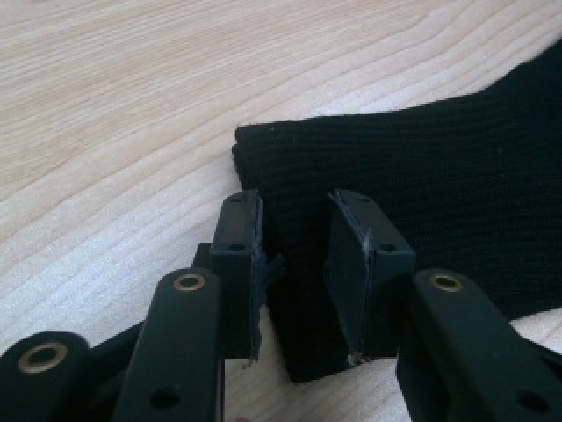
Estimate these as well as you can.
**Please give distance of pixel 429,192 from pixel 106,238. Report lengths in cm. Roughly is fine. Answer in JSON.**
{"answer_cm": 10}

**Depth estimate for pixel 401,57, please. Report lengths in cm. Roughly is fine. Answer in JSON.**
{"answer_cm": 16}

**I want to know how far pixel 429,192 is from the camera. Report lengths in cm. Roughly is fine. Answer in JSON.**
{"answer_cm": 11}

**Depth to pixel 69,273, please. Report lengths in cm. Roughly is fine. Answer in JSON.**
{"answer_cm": 11}

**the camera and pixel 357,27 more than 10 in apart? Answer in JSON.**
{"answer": false}

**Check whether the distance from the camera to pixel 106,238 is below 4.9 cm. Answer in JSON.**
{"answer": false}

